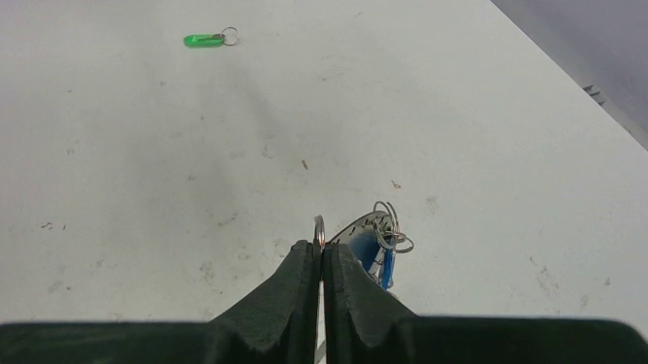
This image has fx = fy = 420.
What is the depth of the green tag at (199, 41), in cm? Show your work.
Real size ≈ 4.8 cm
Opposite edges: (183, 42), (224, 40)
Size in the image = √((224 − 183)² + (42 − 40)²) = 41 px
Depth = focal length × real size / size in the image = 420 × 4.8 / 41 = 49.2 cm
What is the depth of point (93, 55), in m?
0.486
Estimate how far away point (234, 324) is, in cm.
7.5
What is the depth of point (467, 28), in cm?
55.6
